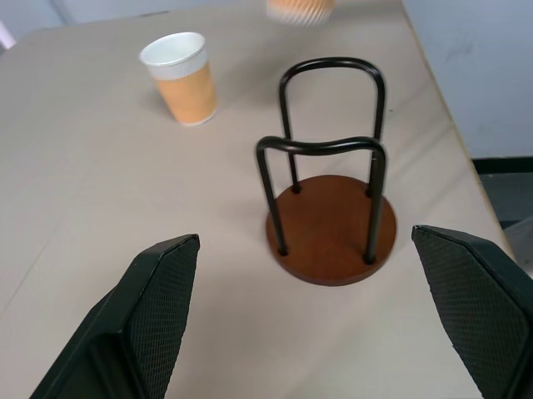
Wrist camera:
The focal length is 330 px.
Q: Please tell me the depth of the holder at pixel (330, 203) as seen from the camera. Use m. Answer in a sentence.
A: From where the picture was taken, the holder at pixel (330, 203) is about 0.277 m away.
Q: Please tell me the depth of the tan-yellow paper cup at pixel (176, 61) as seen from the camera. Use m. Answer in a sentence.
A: From where the picture was taken, the tan-yellow paper cup at pixel (176, 61) is about 0.328 m away.
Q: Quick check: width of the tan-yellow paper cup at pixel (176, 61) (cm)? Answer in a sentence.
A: The tan-yellow paper cup at pixel (176, 61) is approximately 6.0 cm in width.
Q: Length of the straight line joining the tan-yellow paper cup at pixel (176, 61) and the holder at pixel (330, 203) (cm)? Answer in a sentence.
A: The real-world distance between the tan-yellow paper cup at pixel (176, 61) and the holder at pixel (330, 203) is approximately 20.9 cm.
